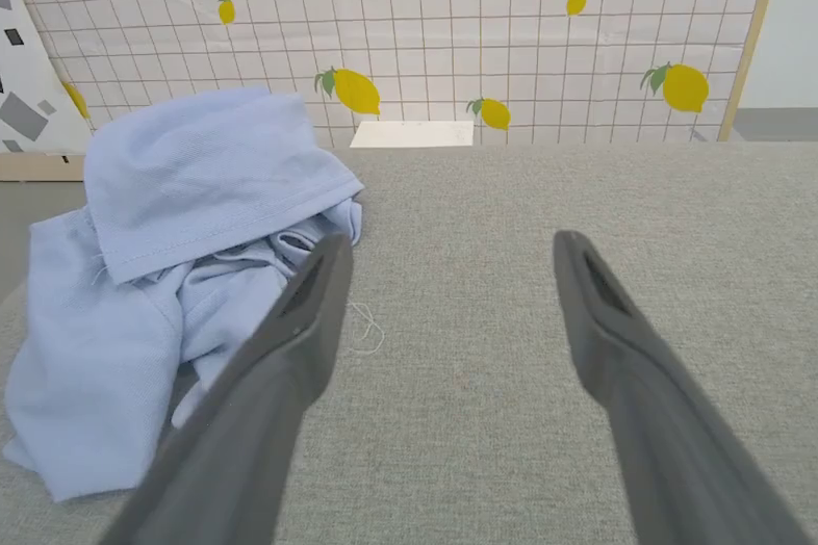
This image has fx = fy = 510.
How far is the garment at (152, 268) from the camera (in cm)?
25.5
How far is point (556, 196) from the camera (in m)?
0.366
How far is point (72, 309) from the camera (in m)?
0.233
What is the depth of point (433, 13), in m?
0.846
